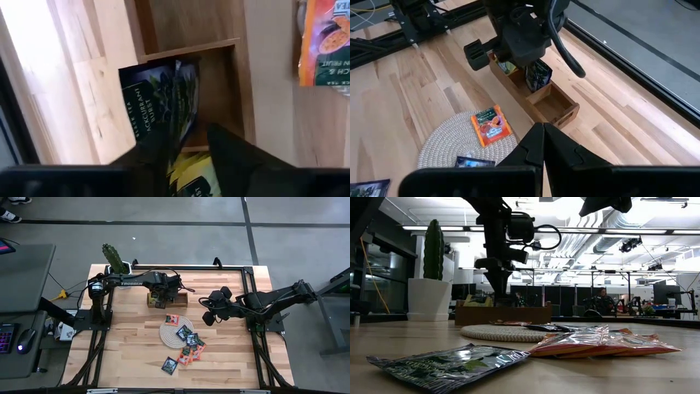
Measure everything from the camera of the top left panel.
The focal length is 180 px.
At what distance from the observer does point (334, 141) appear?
0.165 meters

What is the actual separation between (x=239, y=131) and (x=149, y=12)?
138mm

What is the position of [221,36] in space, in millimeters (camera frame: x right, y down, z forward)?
(41, -57, 159)

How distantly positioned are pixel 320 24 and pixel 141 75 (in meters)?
0.140

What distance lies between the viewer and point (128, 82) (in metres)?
0.104

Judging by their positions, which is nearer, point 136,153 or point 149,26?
point 136,153

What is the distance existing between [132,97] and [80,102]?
0.446 feet

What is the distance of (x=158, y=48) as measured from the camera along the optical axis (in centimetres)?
16.4

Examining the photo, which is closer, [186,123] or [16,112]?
[186,123]

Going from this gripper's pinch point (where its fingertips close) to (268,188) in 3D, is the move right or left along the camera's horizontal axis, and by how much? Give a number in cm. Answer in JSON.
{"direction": "right", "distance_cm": 1.6}

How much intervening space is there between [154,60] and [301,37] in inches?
5.00

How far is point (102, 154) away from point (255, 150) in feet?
0.666

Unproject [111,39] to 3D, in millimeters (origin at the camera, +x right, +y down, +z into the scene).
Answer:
(-67, -62, 183)

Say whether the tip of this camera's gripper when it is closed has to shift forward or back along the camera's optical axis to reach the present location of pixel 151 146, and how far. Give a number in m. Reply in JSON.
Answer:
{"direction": "back", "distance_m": 0.038}

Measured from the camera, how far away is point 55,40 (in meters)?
0.195

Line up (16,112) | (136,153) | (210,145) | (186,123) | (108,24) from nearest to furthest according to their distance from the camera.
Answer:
(136,153) → (210,145) → (186,123) → (108,24) → (16,112)

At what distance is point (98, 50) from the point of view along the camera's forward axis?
0.188 metres

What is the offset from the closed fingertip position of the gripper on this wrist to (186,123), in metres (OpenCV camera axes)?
(-0.003, -0.002, 0.023)

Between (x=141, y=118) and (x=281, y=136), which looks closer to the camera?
(x=141, y=118)

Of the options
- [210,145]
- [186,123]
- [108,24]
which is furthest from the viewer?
[108,24]

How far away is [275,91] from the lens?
0.540 ft

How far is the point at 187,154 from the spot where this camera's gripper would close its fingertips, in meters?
0.038

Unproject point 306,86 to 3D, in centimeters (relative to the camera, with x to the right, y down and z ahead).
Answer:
(11.7, -1.2, 15.8)

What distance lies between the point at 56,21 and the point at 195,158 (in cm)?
20.1

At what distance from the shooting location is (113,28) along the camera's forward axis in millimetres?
180

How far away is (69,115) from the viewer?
0.711ft

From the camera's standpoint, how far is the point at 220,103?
6.88 inches
